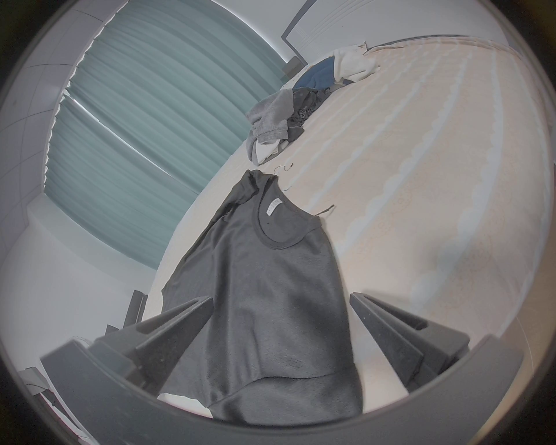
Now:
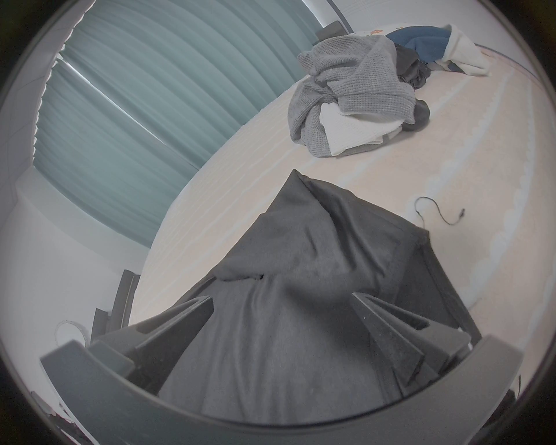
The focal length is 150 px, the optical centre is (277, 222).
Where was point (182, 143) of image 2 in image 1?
[184, 173]
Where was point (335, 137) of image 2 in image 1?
[259, 155]
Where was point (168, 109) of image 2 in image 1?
[171, 145]
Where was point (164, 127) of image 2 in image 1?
[168, 161]
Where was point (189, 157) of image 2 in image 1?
[190, 185]
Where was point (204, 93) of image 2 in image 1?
[199, 131]
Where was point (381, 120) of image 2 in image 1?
[272, 142]
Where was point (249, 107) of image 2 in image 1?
[236, 139]
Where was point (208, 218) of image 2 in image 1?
[207, 213]
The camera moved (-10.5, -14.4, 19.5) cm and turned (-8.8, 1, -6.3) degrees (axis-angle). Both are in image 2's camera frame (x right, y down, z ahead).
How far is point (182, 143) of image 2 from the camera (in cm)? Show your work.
In image 1: (184, 173)
Lens distortion: too large to triangulate
Estimated depth ≈ 112.5 cm
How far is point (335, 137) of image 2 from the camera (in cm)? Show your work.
In image 1: (259, 155)
Lens distortion: too large to triangulate
Estimated depth ≈ 16.5 cm
